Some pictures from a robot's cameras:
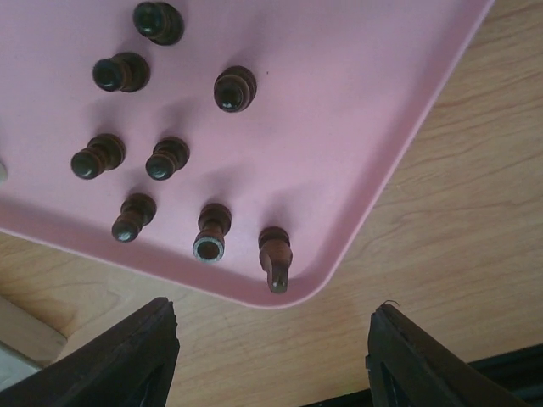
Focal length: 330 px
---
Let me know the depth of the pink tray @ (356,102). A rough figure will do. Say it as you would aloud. fifteen centimetres
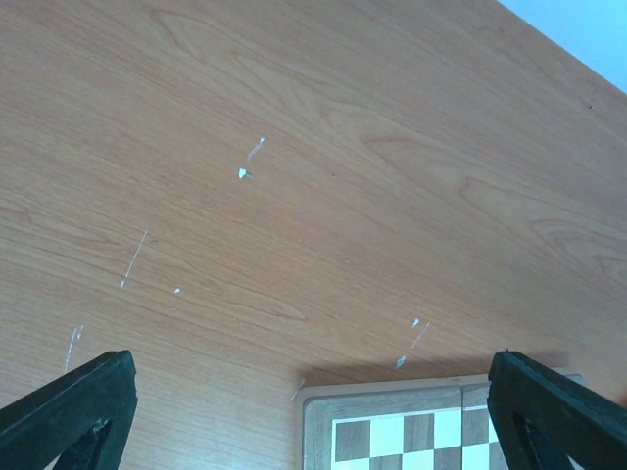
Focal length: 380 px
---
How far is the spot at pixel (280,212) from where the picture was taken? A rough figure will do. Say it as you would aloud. thirty-two centimetres
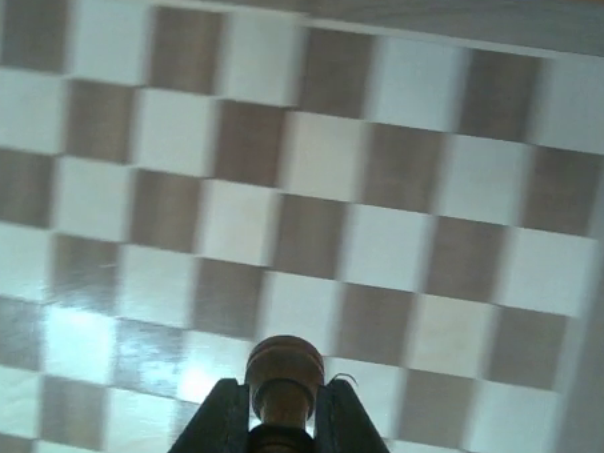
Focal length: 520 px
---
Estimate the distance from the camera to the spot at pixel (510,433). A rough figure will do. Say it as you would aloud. twenty-one centimetres
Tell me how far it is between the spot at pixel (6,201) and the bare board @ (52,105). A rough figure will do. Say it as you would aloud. four centimetres
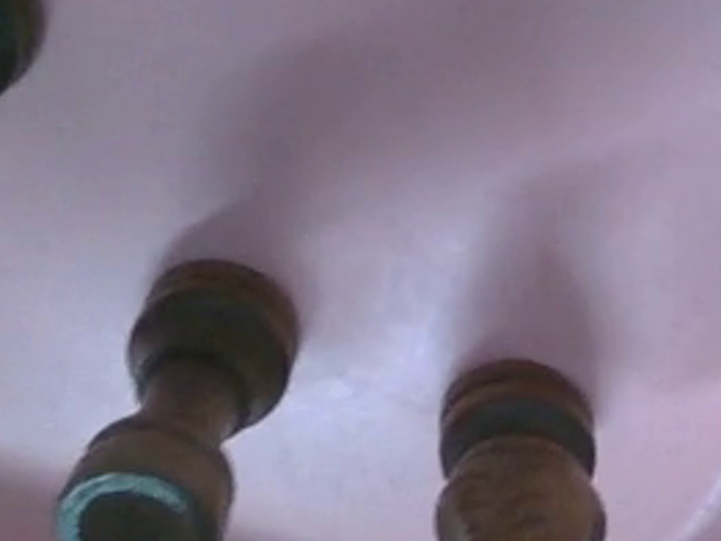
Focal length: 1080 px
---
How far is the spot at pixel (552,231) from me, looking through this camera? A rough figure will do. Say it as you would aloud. ten centimetres
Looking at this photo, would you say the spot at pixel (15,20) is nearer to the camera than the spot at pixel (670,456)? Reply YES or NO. YES
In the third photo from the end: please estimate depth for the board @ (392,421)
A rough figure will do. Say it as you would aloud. thirty-two centimetres
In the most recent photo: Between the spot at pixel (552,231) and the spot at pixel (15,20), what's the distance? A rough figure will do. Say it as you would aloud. five centimetres
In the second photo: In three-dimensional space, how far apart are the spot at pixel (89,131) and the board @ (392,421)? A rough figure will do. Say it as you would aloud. thirty-three centimetres
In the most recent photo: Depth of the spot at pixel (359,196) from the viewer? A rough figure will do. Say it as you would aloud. ten centimetres
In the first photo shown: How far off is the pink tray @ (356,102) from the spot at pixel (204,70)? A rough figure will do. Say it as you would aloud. seven centimetres
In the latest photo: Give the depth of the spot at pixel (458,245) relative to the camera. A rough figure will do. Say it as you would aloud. eleven centimetres
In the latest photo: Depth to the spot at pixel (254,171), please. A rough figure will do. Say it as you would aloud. eleven centimetres
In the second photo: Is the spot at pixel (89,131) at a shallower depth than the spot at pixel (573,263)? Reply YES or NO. YES
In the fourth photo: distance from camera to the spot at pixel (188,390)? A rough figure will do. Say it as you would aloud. ten centimetres
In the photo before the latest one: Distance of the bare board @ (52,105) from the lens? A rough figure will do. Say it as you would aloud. twenty centimetres
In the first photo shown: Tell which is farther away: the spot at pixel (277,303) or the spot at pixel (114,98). the spot at pixel (277,303)
